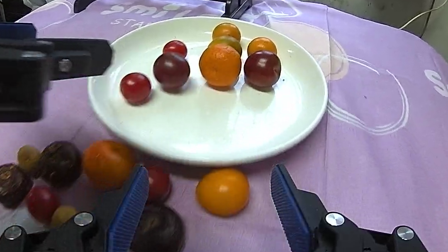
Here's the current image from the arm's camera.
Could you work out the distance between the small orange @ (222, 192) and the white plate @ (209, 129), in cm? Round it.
8 cm.

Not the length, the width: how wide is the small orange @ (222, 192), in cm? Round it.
4 cm.

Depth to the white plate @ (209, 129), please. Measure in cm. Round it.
24 cm.

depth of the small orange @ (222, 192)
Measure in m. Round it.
0.17 m.

